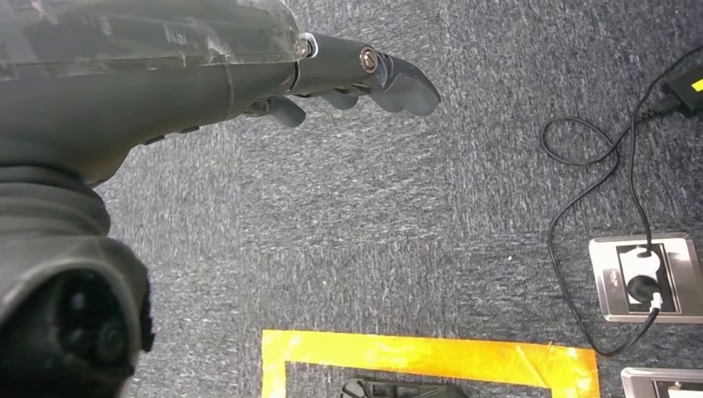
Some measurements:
Q: What's the length of the vector from the carpet at pixel [415, 208] to point [456, 355]?
A: about 23.7cm
Q: How far is the carpet at pixel [415, 208] from where the picture was taken?
A: about 61.1cm
Q: Give me the range from the camera to point [602, 96].
A: about 55.0cm
Q: Using depth, how far is point [669, 107] from point [602, 96]?
A: about 8.4cm
Q: Quick one: depth of point [651, 259]?
A: about 48.0cm
Q: From this vantage point, how far off is point [254, 163]?
A: about 78.7cm
Q: Please tell me the depth of point [559, 119] as seen from the camera.
A: about 56.1cm
Q: Let me know the depth of point [456, 355].
A: about 54.2cm
